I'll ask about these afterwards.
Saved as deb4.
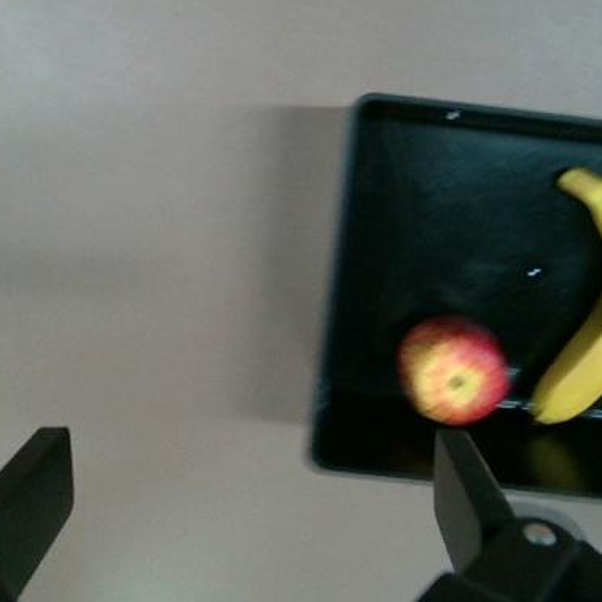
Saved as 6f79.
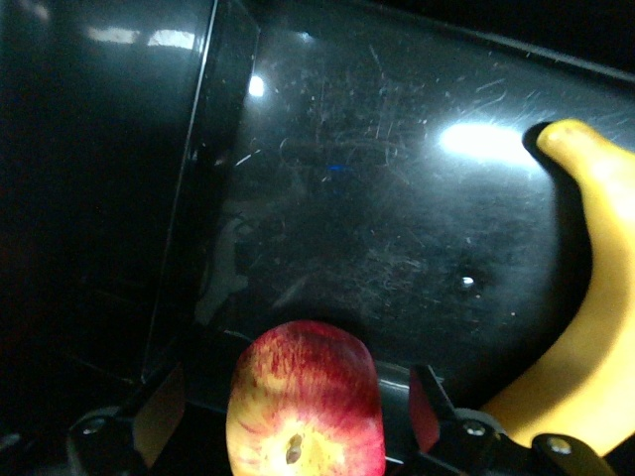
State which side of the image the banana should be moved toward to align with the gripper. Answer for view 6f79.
Left.

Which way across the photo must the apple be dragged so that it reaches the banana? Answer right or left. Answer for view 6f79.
Right.

